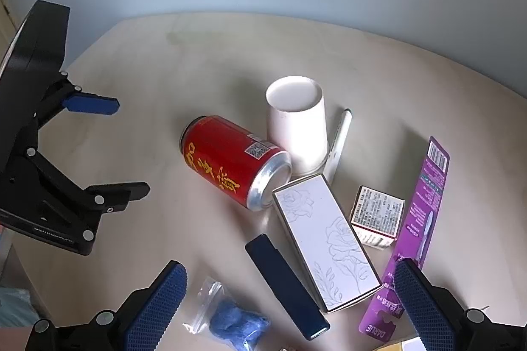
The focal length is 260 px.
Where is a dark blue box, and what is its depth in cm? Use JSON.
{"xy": [286, 286], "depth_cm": 18.3}
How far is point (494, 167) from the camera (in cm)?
27.2
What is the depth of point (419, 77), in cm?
35.2
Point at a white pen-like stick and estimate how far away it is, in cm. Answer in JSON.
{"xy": [339, 141], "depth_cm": 29.2}
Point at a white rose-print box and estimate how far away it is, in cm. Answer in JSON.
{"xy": [324, 241], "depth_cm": 19.7}
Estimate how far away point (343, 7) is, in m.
0.406
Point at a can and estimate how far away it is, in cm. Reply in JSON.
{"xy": [231, 161], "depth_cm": 22.1}
